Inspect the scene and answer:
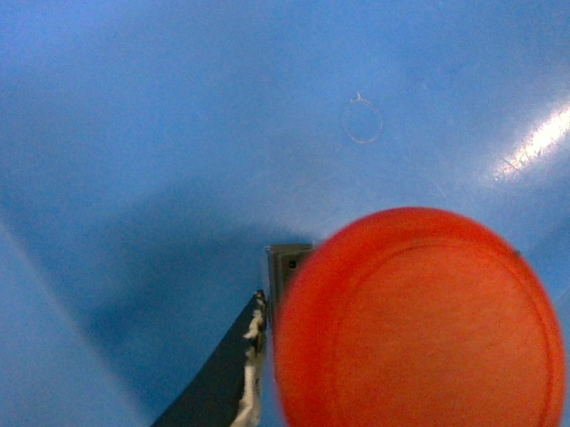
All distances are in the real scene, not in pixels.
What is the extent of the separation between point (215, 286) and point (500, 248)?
79 millimetres

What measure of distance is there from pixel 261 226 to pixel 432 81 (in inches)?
3.39

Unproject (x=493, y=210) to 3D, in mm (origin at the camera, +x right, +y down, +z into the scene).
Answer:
(76, -5, 138)

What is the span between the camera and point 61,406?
0.357 ft

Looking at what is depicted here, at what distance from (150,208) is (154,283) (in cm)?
2.2

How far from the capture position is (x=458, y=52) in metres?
0.141

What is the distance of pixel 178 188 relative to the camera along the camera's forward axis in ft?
0.365

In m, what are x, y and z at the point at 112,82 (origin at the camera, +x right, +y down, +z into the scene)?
(-0.056, -0.043, 0.110)

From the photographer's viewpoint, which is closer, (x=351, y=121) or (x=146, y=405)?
(x=146, y=405)

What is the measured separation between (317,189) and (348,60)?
53 mm

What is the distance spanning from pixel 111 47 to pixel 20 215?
0.057 meters

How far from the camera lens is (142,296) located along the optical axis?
10.6 cm

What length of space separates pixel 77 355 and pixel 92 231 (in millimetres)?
40

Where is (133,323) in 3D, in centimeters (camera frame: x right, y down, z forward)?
(-4.8, 3.0, 10.8)

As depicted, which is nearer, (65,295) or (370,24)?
(65,295)

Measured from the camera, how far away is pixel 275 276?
99mm

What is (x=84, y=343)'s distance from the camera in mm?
111

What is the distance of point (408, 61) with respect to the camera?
0.452 feet

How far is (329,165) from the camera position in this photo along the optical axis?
0.404 feet

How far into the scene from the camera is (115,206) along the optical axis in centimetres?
10.6

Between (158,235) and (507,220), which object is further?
(507,220)
